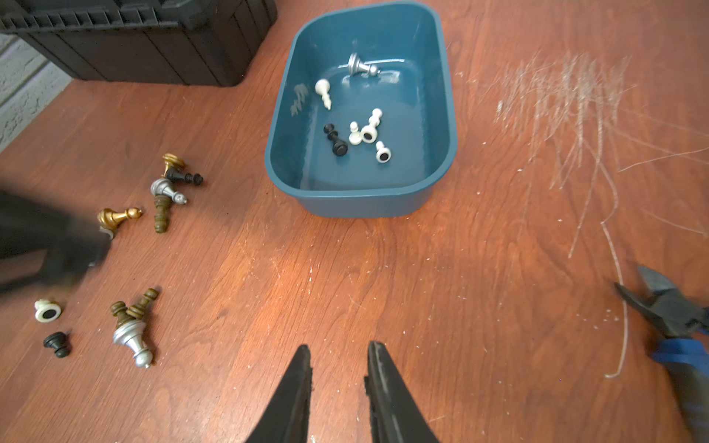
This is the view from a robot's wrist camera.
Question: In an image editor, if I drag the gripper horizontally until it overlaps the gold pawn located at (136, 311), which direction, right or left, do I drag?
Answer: left

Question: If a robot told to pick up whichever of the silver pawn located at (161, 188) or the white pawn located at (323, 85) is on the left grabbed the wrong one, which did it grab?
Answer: the white pawn

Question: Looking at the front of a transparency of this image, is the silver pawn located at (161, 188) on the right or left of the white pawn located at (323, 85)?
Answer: left

